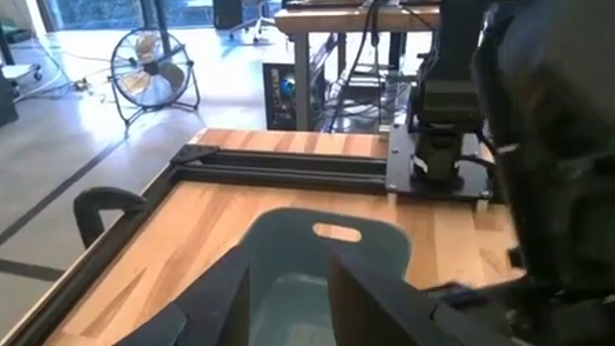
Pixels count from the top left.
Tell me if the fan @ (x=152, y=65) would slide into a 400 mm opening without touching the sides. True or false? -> false
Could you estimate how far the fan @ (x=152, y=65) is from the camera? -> roughly 335 cm
